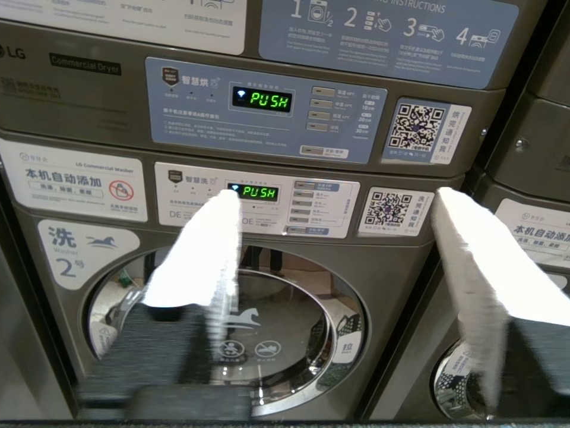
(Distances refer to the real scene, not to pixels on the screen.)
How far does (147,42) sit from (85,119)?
0.128 metres

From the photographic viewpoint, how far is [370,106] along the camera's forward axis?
1.540ft

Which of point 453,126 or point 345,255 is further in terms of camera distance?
point 345,255

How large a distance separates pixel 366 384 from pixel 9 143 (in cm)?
83.7

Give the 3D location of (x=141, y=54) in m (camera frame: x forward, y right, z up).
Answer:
(0.434, -0.156, 0.174)

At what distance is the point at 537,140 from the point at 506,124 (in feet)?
0.155

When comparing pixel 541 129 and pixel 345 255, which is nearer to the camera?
pixel 541 129

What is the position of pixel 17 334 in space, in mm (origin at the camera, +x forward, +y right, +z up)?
(789, -524, -236)

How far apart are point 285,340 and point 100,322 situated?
1.135 feet

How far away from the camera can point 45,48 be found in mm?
435

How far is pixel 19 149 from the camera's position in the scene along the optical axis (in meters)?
0.518

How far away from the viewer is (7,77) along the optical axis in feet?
1.503

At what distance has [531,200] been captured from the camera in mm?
548

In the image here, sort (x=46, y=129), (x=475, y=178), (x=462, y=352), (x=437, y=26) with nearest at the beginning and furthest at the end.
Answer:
(x=437, y=26), (x=46, y=129), (x=475, y=178), (x=462, y=352)

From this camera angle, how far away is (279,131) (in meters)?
0.488

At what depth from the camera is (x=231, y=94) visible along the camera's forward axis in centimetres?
45.9

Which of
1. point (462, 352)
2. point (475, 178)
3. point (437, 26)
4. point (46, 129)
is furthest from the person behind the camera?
point (462, 352)

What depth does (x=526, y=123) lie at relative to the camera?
50.3cm

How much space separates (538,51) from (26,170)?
0.684 m

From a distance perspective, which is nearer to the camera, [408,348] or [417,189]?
[417,189]

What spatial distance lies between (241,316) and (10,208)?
1.390ft

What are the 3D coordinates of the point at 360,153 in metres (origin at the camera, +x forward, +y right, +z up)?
(0.511, 0.100, 0.079)

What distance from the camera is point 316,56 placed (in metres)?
0.435
